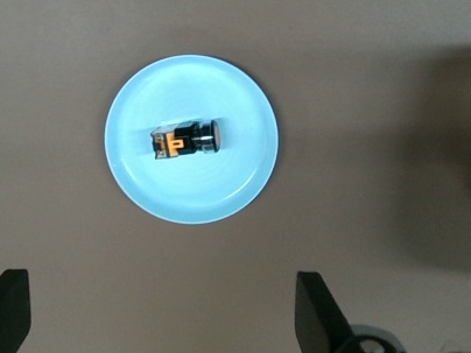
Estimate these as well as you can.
Do you know how wide the light blue plate at pixel (199, 188) is?
a: 0.19 m
b: 0.10 m
c: 0.33 m
a
